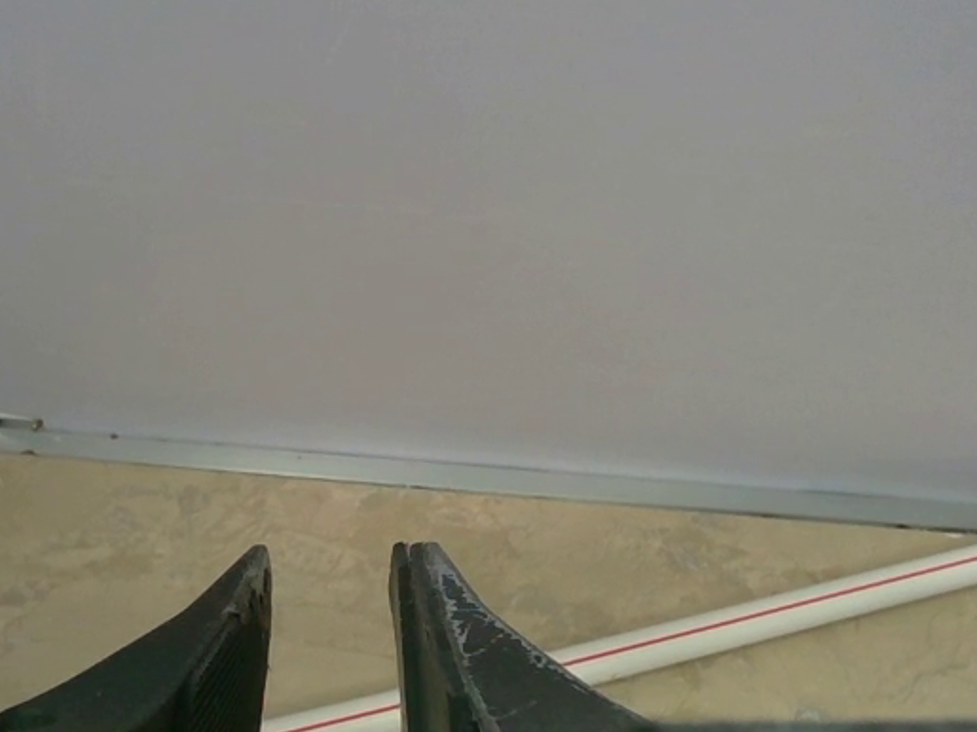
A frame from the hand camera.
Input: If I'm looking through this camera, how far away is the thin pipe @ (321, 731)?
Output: 46.1 cm
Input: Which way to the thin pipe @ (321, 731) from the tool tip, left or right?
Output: left
